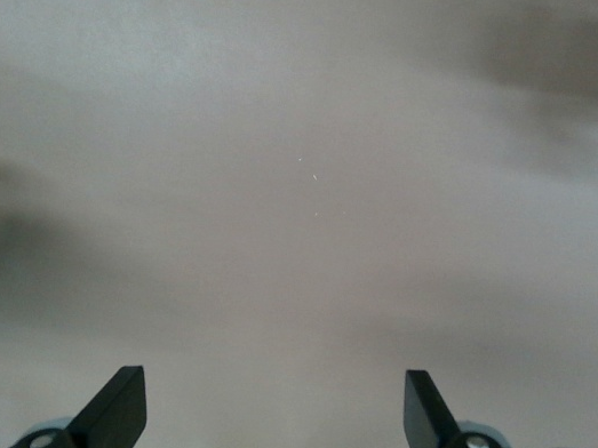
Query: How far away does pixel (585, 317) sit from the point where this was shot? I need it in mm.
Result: Maybe 605mm.
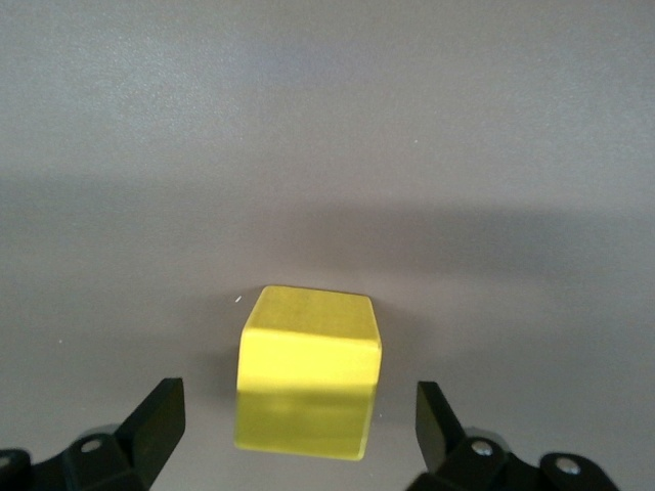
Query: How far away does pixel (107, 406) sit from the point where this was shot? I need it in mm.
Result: Maybe 198mm.
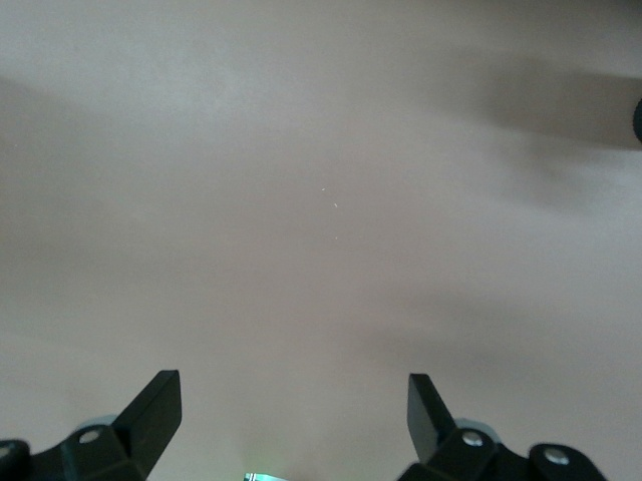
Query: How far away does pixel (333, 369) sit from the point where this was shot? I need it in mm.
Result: Maybe 641mm.
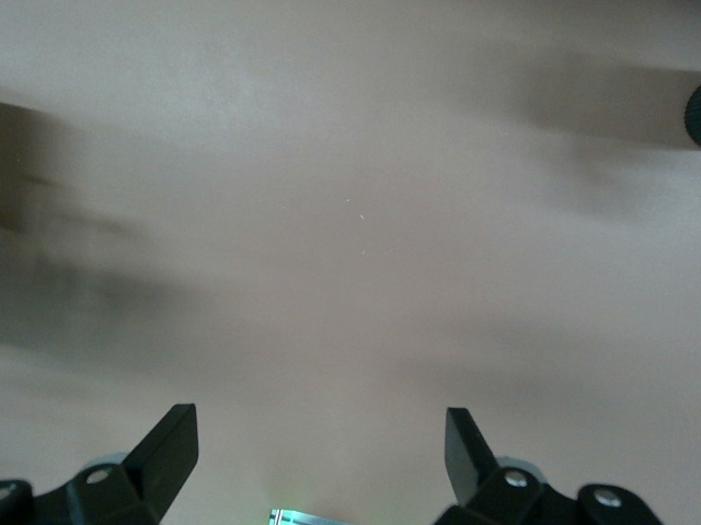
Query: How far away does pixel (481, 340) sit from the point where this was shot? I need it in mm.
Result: Maybe 621mm.
